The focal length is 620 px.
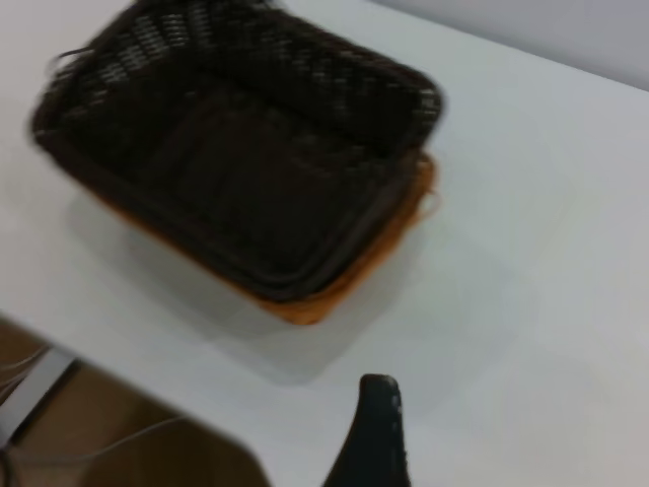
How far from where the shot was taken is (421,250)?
581mm

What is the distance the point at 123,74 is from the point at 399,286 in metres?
0.315

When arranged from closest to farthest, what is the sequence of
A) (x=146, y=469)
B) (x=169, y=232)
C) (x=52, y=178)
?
1. (x=169, y=232)
2. (x=52, y=178)
3. (x=146, y=469)

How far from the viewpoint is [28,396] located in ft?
4.216

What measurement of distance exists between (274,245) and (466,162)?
23.7 centimetres

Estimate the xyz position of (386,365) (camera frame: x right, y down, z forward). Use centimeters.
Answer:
(5.6, 9.7, 51.4)

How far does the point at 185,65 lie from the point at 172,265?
0.658 feet

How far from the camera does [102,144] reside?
56.5cm

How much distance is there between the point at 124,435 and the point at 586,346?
99.5cm

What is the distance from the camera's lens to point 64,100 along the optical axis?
0.519 m

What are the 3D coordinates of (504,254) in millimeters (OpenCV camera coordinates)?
(173, 5, 579)

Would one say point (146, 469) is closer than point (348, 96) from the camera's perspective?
No

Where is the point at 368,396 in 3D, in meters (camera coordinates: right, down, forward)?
(0.009, 0.027, 0.113)

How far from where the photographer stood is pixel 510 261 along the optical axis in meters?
0.574

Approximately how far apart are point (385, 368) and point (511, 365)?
0.342 ft

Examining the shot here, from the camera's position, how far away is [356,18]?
78.8 cm

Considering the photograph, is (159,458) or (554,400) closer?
(554,400)

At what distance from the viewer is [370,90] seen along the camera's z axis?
1.608 ft

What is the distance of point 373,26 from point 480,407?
498 millimetres

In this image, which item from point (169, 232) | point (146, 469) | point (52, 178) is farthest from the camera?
point (146, 469)

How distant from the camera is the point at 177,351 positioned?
0.523 metres

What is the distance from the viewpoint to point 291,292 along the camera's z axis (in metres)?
0.396
